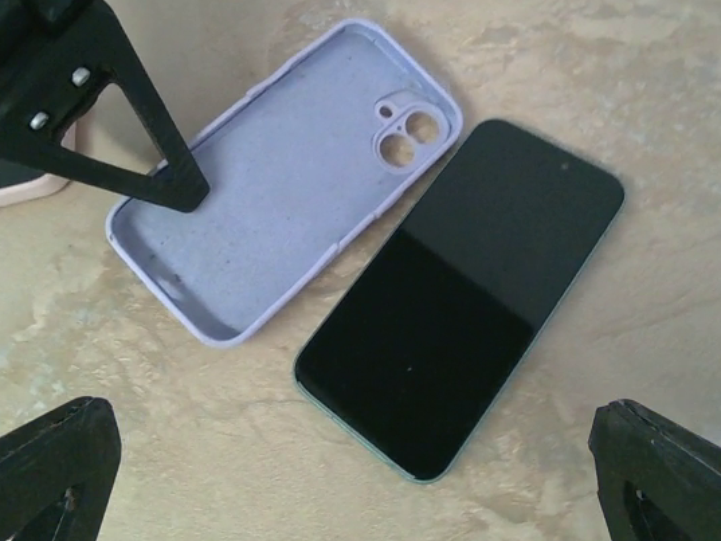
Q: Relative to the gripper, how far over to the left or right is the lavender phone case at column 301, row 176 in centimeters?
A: Left by 2.5 cm
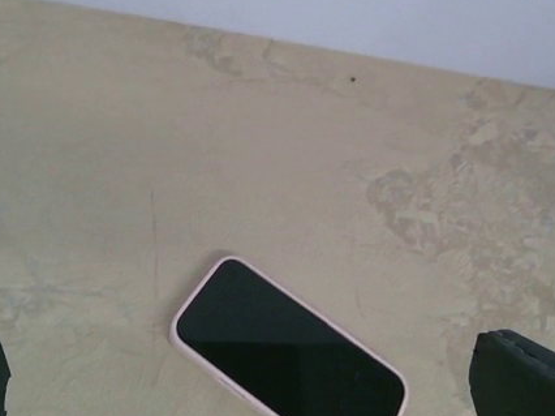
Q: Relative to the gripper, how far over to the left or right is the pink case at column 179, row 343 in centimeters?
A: Left by 3.4 cm
